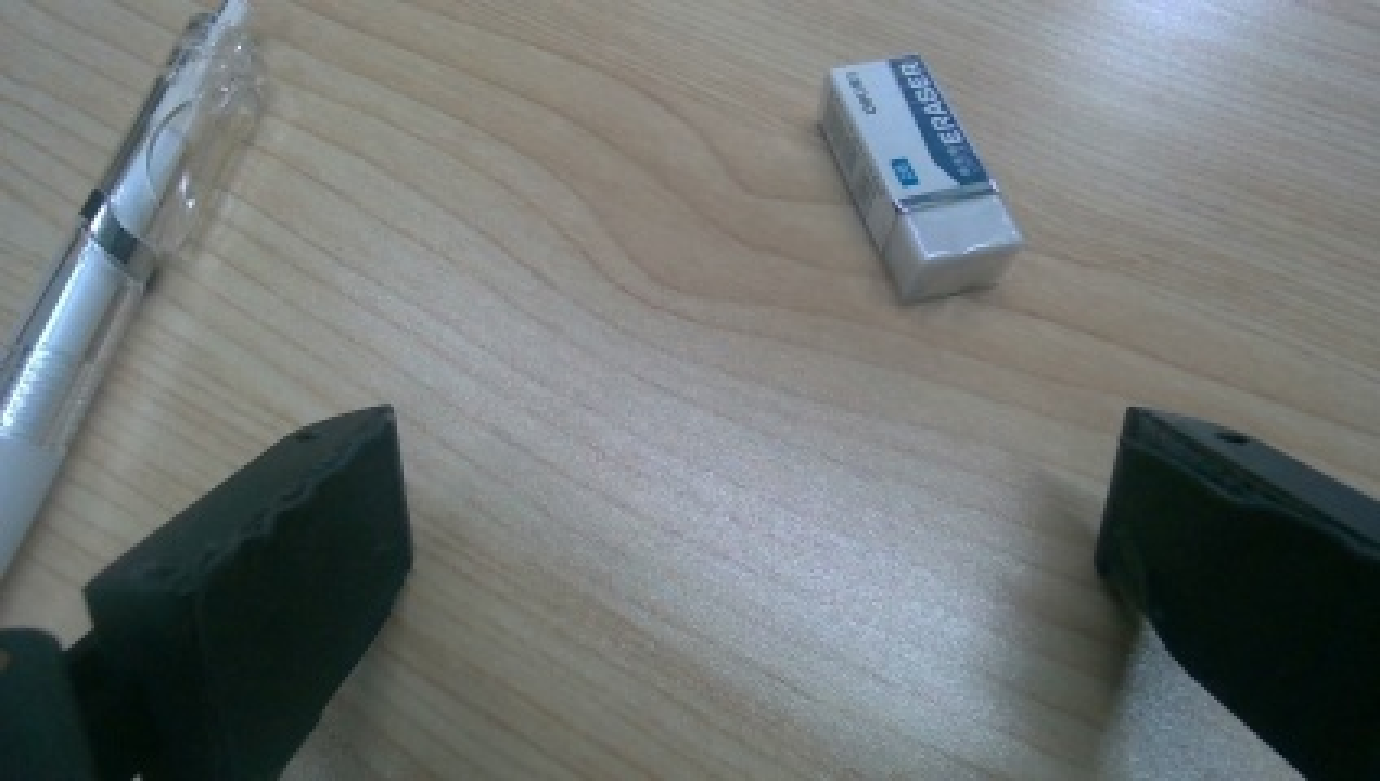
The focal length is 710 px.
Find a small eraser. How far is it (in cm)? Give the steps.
Pixel: (922, 187)
Edge pixels: (858, 204), (972, 147)
Apparent size = √((972 - 858)² + (204 - 147)²) = 127 px
Actual size ≈ 2.0 cm
Depth = focal length × actual size / apparent size = 710 × 2.0 / 127 = 11.2 cm
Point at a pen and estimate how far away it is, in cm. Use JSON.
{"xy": [200, 115], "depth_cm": 12.6}
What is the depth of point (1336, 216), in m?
0.123
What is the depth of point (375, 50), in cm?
14.3
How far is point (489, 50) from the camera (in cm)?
14.2
